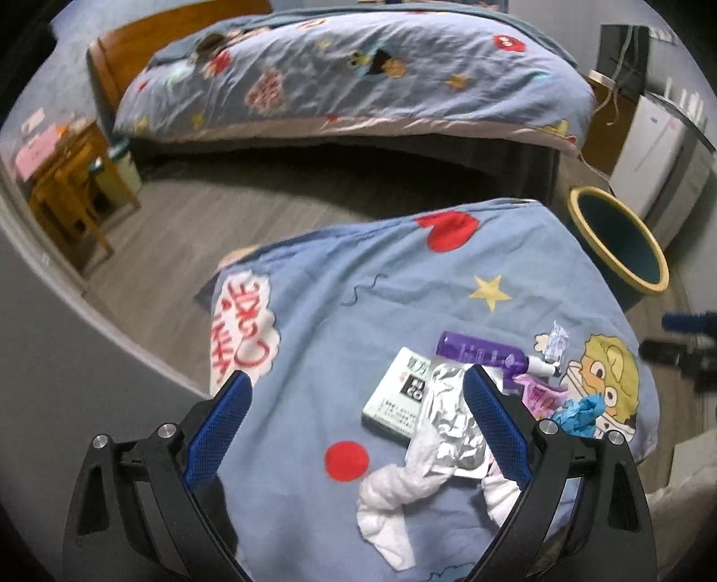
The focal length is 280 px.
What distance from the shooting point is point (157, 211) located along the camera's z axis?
0.847m

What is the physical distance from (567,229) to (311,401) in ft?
1.482

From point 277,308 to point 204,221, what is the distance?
68.7cm

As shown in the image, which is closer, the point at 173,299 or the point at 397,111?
the point at 397,111

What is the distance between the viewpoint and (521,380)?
209mm

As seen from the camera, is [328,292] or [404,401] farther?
[328,292]

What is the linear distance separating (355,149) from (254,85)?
0.444 m

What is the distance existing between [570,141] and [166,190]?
4.498ft

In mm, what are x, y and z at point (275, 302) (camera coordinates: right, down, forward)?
(-86, 7, 280)

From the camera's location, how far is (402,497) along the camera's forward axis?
154mm

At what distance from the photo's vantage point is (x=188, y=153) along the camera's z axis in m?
1.073

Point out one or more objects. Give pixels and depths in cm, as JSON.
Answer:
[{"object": "white box", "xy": [399, 398], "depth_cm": 21.6}, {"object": "crumpled foil wrapper", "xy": [453, 425], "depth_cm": 19.0}, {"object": "bed", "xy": [358, 80], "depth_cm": 51.5}]

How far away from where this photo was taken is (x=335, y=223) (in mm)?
710

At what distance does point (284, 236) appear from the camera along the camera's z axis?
69.4 cm

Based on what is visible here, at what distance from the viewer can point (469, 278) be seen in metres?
0.302

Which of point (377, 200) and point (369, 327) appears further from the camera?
point (377, 200)

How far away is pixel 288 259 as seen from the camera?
312mm

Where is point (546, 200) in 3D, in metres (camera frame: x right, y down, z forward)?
(0.479, -0.242, 0.554)
